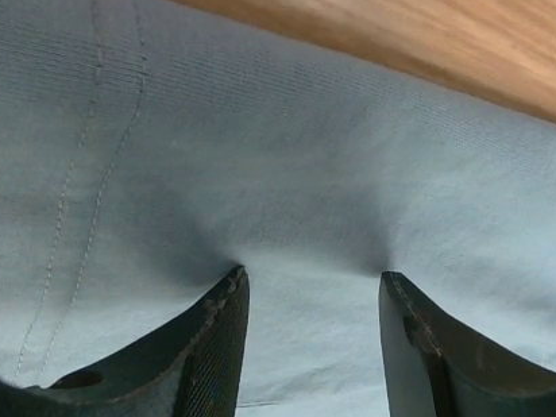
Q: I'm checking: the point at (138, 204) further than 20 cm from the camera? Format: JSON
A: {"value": false}
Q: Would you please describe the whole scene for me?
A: A pale grey-blue fabric with lines of stitching on the left fills most of the view. A light brown wooden surface runs along the top right, and two dark gripper fingers reach in from the bottom.
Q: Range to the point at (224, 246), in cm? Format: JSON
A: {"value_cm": 13.8}
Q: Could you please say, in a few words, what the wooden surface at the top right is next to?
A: Next to the grey-blue fabric.
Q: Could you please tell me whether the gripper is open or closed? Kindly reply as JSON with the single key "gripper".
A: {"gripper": "open"}
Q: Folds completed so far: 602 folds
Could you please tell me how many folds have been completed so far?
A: So far, 602 folds have been completed.
